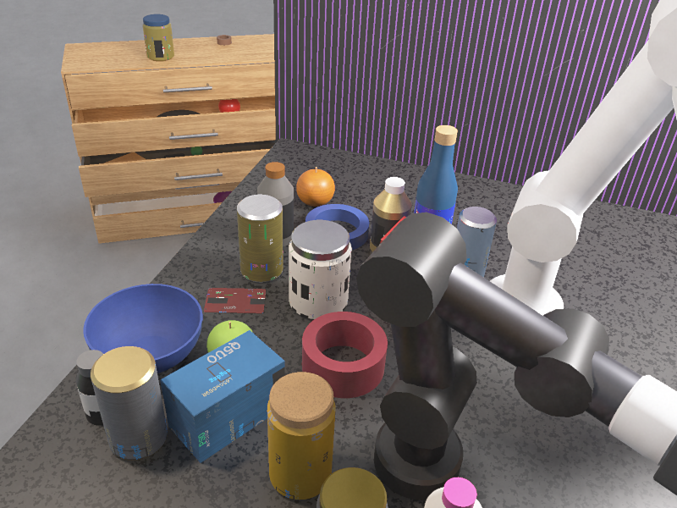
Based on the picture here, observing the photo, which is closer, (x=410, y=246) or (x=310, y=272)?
(x=410, y=246)

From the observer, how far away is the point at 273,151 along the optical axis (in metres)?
1.331

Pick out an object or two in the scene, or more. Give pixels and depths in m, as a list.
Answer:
- jar [300, 434]: 0.639 m
- can [260, 237]: 0.944 m

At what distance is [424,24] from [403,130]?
210mm

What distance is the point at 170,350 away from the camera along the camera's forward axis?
0.873m

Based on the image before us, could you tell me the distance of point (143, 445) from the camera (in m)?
0.727

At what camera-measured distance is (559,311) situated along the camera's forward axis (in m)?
0.674

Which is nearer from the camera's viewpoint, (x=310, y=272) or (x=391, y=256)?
(x=391, y=256)

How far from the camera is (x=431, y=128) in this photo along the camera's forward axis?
4.138 ft

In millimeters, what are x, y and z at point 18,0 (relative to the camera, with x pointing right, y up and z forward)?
(-2096, 1659, 4284)

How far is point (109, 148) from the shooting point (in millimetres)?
2005

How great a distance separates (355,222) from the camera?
1126 millimetres

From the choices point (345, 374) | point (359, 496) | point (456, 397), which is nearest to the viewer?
point (359, 496)

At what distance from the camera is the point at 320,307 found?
919 millimetres

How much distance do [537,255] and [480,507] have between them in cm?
35.3

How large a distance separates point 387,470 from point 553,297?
392mm

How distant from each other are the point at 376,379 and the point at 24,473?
41.8 cm

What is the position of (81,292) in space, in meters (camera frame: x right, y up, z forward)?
(-0.797, -0.119, 2.031)
